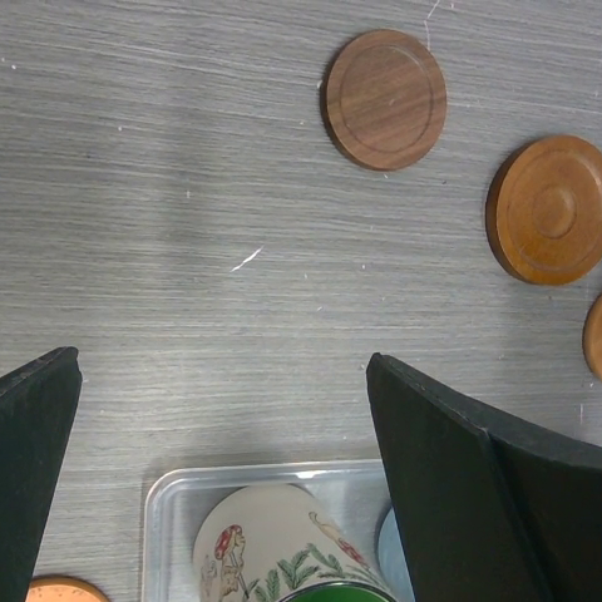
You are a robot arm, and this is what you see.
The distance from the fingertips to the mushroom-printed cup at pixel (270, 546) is 17.0cm.
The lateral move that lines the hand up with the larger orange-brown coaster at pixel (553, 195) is 23.9cm to the right.
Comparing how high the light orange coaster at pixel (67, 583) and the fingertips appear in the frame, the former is lower.
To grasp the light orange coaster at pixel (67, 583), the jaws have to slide left.
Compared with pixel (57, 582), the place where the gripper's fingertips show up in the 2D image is higher.
